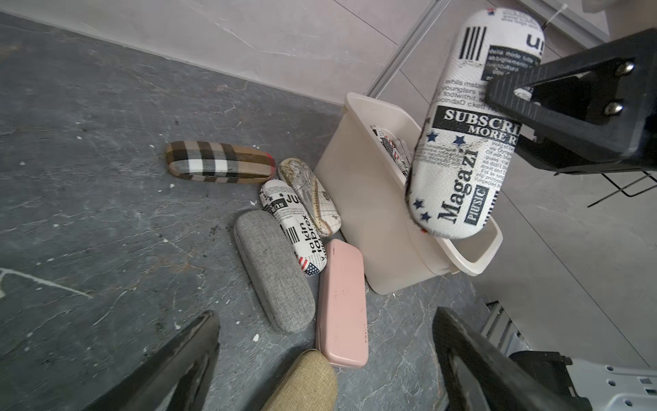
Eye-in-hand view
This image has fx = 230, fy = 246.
Looking across the image horizontally, which side of the gripper fingers is the grey case located at <272, 266> on?
left
Relative to the photo, should the grey case located at <272, 266> be pushed down or up so it arrives at the pink case located at <340, 341>?
down
As seen in the picture, which way should the gripper move horizontally to close the gap between itself and the pink case located at <340, 341>?
right
